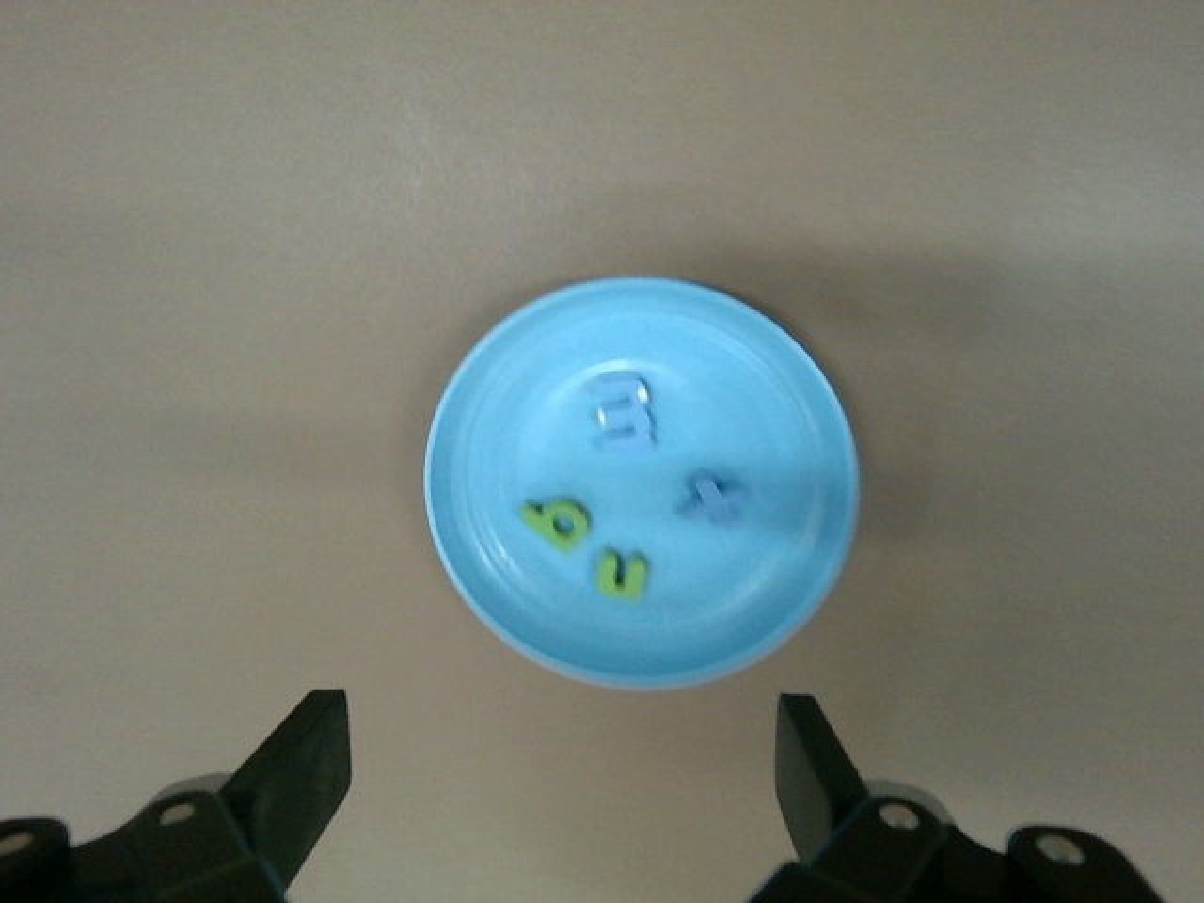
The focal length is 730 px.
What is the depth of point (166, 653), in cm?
41.4
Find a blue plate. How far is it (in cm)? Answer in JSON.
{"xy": [642, 459], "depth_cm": 35.7}
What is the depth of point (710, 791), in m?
0.415
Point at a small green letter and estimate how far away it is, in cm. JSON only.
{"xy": [561, 522], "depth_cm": 36.7}
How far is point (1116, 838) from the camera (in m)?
0.404
